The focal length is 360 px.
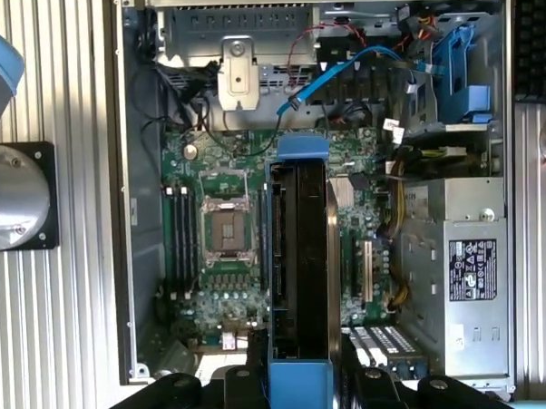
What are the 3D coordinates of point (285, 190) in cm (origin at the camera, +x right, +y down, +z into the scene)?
(0.4, -0.5, 12.4)

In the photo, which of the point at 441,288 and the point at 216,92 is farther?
the point at 216,92

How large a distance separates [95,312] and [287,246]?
0.514 m

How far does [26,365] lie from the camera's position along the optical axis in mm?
529

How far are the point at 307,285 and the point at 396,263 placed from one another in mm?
422

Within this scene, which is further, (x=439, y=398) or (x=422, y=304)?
(x=422, y=304)

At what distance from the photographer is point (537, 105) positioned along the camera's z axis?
0.538 metres

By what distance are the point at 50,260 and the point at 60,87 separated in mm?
260

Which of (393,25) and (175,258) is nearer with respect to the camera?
(393,25)

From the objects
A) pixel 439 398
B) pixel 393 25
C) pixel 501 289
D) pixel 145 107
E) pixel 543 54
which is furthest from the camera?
pixel 543 54

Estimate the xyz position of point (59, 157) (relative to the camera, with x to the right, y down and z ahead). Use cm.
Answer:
(-31.9, -7.0, 52.7)

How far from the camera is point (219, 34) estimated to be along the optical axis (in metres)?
0.428

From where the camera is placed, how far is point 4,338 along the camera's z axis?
20.76 inches

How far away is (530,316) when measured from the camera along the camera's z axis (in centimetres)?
54.6

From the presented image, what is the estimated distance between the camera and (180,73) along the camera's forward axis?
0.437 metres

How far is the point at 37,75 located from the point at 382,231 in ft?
1.787

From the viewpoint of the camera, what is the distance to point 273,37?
43.0cm

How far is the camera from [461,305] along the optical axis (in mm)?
371

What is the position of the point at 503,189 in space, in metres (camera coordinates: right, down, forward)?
(0.242, -0.015, 0.373)

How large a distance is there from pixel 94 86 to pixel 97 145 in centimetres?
8.7

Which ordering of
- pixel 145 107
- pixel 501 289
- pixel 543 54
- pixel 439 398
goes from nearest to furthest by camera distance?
1. pixel 439 398
2. pixel 501 289
3. pixel 145 107
4. pixel 543 54

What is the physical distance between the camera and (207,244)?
1.680 feet

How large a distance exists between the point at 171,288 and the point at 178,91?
0.281 metres
